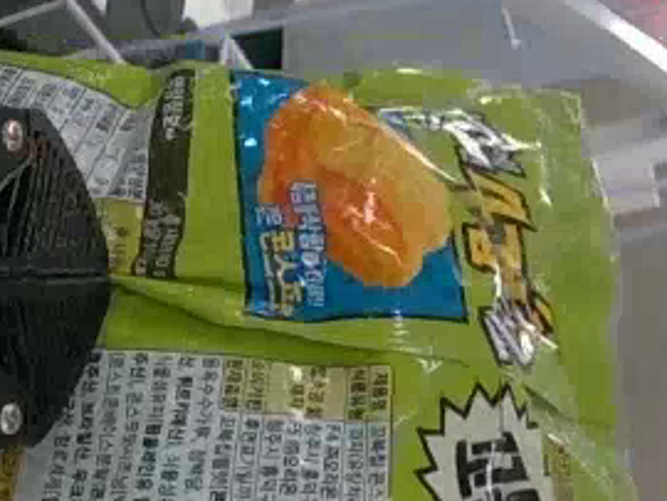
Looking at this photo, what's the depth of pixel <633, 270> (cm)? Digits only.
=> 166
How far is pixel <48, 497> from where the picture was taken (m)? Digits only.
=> 0.15
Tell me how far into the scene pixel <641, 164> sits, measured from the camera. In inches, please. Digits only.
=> 15
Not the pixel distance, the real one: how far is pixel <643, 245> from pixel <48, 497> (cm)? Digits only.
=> 162
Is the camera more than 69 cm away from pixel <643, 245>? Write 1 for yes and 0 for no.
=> 1
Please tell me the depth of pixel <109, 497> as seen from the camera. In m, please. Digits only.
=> 0.15
